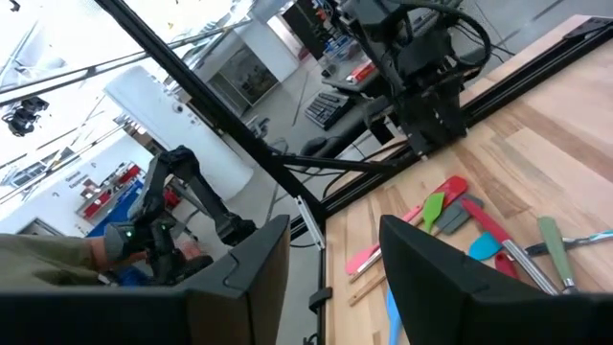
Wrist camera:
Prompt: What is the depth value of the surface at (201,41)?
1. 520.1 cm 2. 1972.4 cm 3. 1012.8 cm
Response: 1

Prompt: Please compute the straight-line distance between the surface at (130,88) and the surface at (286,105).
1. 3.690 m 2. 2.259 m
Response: 2

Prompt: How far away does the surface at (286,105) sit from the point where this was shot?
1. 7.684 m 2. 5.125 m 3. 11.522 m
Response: 2

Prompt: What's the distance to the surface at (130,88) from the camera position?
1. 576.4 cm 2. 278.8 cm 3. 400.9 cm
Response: 3

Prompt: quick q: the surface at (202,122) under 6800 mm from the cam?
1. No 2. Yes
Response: 2

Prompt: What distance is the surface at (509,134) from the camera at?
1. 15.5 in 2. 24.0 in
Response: 2

